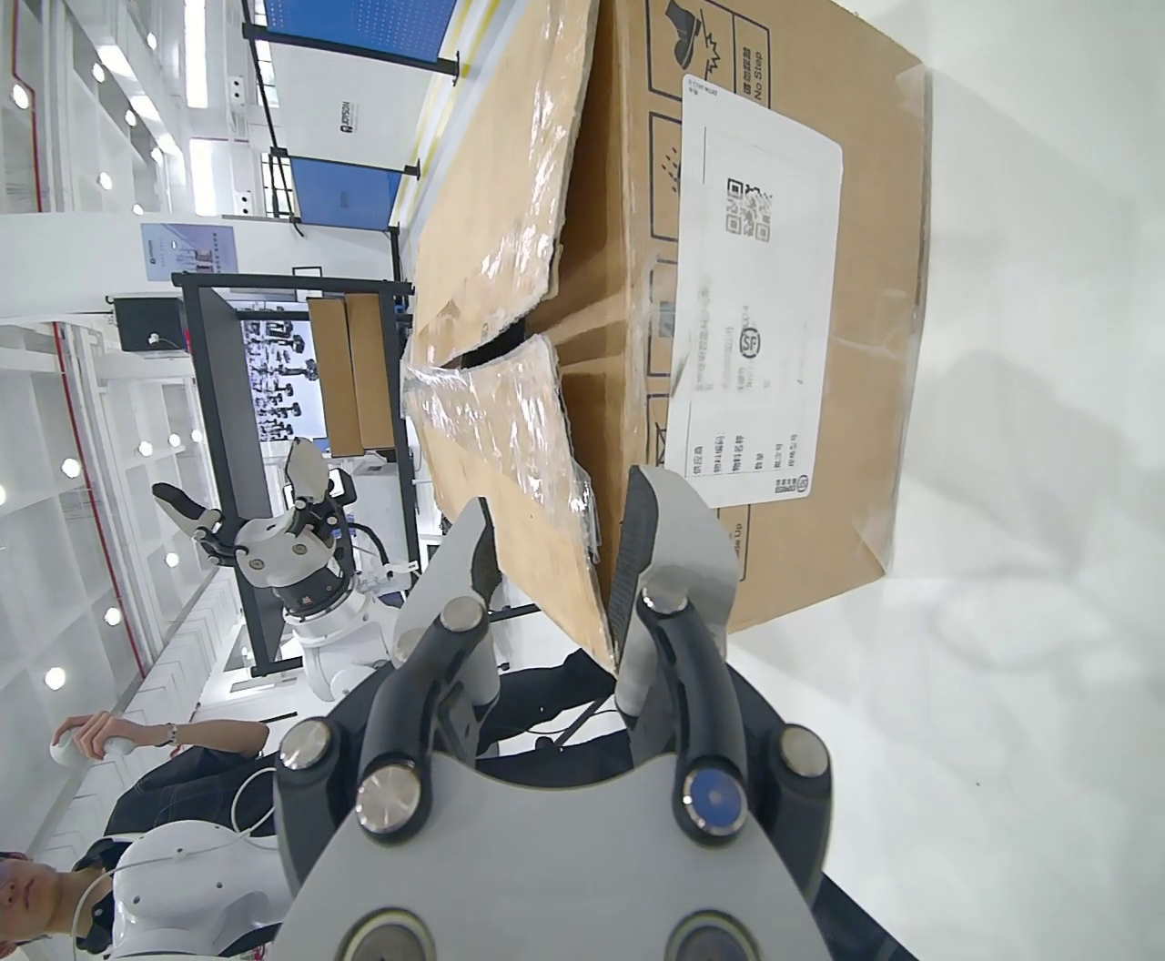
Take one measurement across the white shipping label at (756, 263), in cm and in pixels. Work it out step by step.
Physical span ≈ 13.0 cm
Edge pixels: (745, 504), (764, 106)
Span in pixels = √((764 - 745)² + (504 - 106)²) = 398 px
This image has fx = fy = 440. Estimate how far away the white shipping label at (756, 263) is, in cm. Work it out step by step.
Depth = focal length · physical span / span in pixels = 440 · 13.0 / 398 = 14.4 cm
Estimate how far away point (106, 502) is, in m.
3.689
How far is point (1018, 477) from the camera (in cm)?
17.1
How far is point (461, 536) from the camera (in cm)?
10.6
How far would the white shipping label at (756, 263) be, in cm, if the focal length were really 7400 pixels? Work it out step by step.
Depth = focal length · physical span / span in pixels = 7400 · 13.0 / 398 = 241.7 cm
